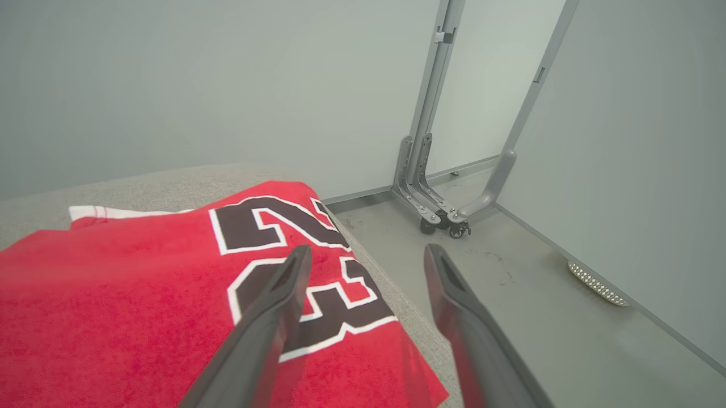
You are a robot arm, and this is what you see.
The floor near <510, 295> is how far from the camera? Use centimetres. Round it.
70 centimetres
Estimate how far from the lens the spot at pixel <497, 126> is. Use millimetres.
1058 millimetres
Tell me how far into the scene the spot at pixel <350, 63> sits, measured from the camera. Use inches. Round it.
24 inches
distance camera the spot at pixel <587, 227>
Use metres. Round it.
0.66 metres
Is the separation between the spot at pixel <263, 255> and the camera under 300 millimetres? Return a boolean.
true
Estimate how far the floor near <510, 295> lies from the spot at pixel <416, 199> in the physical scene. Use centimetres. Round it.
37 centimetres
